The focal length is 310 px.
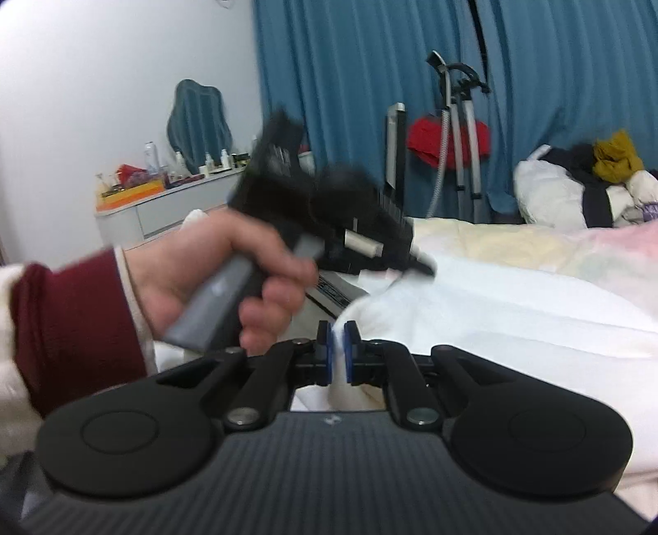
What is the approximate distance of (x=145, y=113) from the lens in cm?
132.9

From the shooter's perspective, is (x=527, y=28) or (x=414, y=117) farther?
(x=414, y=117)

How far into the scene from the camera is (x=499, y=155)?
4.253ft

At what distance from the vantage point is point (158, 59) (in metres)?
1.29

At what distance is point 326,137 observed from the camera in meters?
1.82

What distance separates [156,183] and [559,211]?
1592 mm

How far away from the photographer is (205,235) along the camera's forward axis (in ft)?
0.60

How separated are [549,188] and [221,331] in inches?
43.57

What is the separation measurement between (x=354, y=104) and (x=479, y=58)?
2.550 feet

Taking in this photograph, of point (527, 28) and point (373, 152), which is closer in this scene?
point (527, 28)

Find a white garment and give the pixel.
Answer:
(493, 312)

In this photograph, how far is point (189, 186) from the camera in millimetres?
1254

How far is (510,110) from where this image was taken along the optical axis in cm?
118.1

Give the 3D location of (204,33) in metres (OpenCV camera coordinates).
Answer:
(-0.860, -1.479, 1.477)

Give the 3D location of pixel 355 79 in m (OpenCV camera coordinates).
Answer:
(0.121, -1.044, 1.568)

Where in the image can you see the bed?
(513,243)

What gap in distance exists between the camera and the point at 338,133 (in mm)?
1793

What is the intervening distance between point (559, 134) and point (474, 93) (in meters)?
0.47

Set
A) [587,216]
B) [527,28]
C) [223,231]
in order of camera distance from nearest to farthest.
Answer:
1. [223,231]
2. [587,216]
3. [527,28]
